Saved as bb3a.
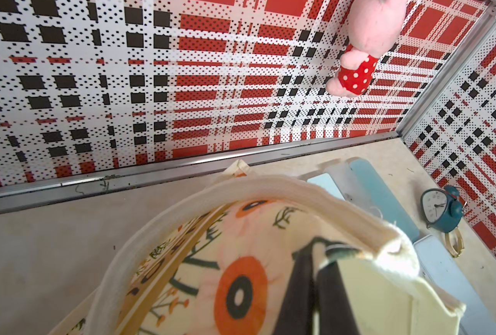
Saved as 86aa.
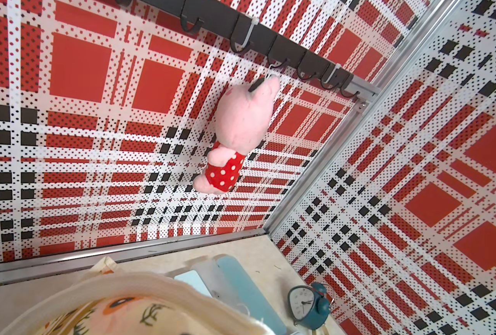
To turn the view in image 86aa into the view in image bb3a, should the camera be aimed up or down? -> down
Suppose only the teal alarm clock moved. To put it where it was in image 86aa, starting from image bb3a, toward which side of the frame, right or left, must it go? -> left
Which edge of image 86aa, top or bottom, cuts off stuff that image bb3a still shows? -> bottom
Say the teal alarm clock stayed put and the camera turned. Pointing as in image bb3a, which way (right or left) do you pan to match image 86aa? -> right
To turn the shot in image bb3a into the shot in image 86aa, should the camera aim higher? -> yes
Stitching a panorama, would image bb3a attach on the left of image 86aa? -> yes
